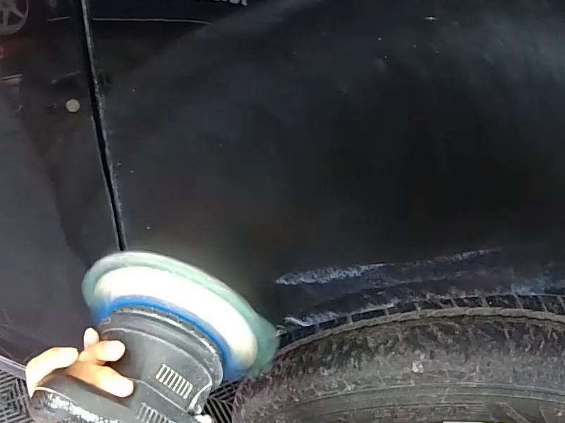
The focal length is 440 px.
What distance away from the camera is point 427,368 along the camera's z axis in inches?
14.29

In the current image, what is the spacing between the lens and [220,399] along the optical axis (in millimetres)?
581

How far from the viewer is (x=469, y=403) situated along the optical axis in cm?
35.5

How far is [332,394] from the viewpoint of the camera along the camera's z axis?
41.3cm

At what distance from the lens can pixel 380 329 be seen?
0.40m

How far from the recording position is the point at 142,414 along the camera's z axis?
0.23 m

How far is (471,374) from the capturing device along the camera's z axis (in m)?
0.35

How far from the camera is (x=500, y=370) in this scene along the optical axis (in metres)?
0.34
